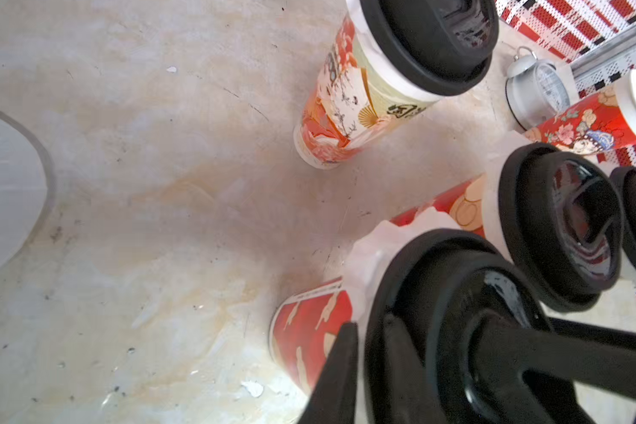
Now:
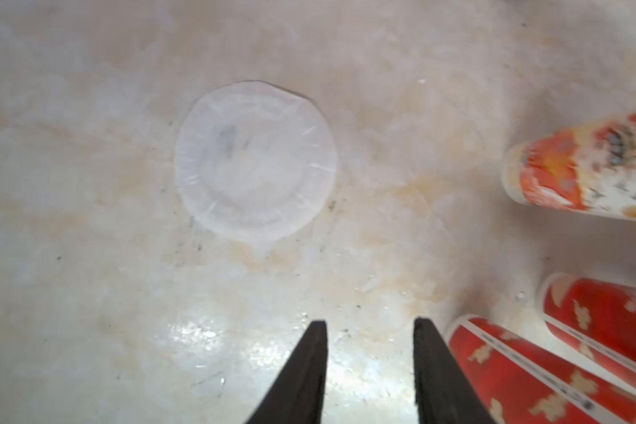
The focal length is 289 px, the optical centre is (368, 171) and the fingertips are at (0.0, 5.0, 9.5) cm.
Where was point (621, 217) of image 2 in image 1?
[371, 132]
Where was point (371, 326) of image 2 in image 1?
[159, 367]
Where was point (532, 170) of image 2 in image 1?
[306, 125]
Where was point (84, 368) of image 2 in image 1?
out of view
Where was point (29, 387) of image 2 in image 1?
out of view
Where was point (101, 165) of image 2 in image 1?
out of view
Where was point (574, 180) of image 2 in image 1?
[325, 114]
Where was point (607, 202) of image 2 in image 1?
[349, 120]
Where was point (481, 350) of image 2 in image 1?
[292, 311]
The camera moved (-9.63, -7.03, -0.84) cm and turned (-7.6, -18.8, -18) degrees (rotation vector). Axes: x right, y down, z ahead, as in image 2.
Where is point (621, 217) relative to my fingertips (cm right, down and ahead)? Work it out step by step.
Same point in image 1: (371, 132)
Lens distortion: small
Corrected for the turn = (371, 132) rotated by (7.6, 18.8, 18) degrees = (490, 107)
Disparity in x = 490 - 621 = -131 px
Pixels from centre = 490 - 368 = 122 px
Depth = (focal length * move right - pixels from centre * move ahead) / disparity = (289 * (-9.63) - 122 * (-0.84)) / (-131) = (-2783.07 - (-102.48)) / (-131) = -2680.59 / (-131) = 20.5 cm
Right of the camera ≈ 18.0 cm
Down from the camera ≈ 3.1 cm
Offset = (right, down, depth) - fingertips = (18.0, 3.1, 20.5) - (0.0, 5.0, 9.5) = (18.0, -1.9, 11.0) cm
Would the fingertips close on that exact spot? no
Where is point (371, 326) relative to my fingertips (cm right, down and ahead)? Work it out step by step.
Same point in image 1: (159, 367)
Lens distortion: small
Corrected for the turn = (159, 367) rotated by (7.6, 18.8, 18) degrees = (254, 245)
Disparity in x = 254 - 371 = -117 px
Pixels from centre = 254 - 368 = -114 px
Depth = (focal length * move right - pixels from centre * move ahead) / disparity = (289 * (-9.63) - (-114) * (-0.84)) / (-117) = (-2783.07 - 95.76) / (-117) = -2878.83 / (-117) = 24.6 cm
Right of the camera ≈ 0.3 cm
Down from the camera ≈ 12.4 cm
Offset = (right, down, depth) - fingertips = (0.3, 12.4, 24.6) - (0.0, 5.0, 9.5) = (0.3, 7.4, 15.1) cm
Would the fingertips close on that exact spot? no
